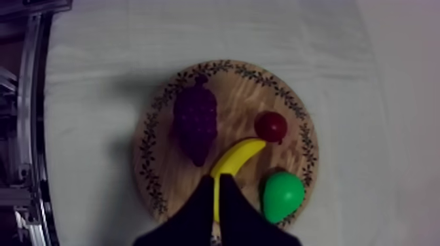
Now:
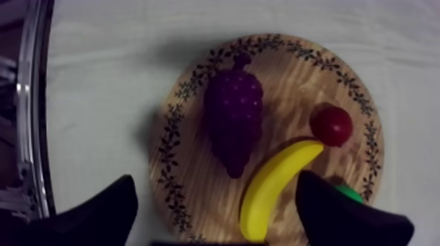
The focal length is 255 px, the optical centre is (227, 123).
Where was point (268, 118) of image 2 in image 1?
[222, 123]
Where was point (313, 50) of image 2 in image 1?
[255, 71]
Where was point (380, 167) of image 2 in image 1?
[316, 159]
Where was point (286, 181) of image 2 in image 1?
[237, 169]
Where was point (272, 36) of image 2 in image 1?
[224, 61]
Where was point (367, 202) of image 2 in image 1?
[308, 187]
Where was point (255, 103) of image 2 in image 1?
[212, 110]
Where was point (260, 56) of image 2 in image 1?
[214, 77]
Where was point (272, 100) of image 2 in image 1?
[224, 110]
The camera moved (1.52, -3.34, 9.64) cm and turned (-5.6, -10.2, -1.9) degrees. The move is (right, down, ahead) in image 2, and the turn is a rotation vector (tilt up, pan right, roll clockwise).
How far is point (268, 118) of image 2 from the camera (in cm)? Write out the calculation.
Same point in image 1: (222, 123)
Lens distortion: small
Corrected for the turn = (222, 123) rotated by (5.6, 10.2, 1.9) degrees = (268, 98)
Parallax in y = 98 - 118 = -20 px
Pixels from centre = 98 - 123 = -25 px
Depth = (focal length · move down - pixels from centre · move ahead) / parallax = (255 · (-3.34) - (-25) · 9.64) / (-20) = (-851.7 - (-241)) / (-20) = -610.7 / (-20) = 30.5 cm
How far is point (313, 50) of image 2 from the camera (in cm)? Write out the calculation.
Same point in image 1: (255, 71)
Lens distortion: too large to triangulate
Depth ≈ 31.6 cm
